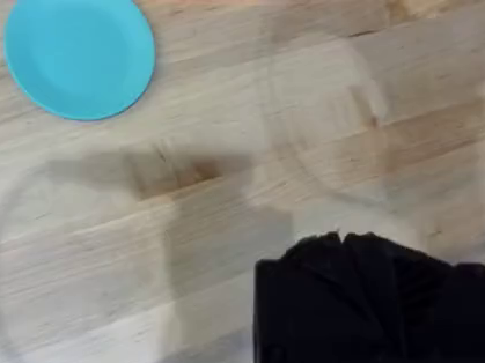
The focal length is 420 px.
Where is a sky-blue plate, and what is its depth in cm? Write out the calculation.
Location: (80, 56)
Opposite edges: (6, 60), (154, 60)
Size in the image = 154 - 6 = 148 px
Real size ≈ 11.3 cm
Distance from the camera = focal length × real size / size in the image = 420 × 11.3 / 148 = 32.1 cm
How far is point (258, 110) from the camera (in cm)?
38.3
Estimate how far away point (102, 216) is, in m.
0.354
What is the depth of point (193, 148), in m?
0.371
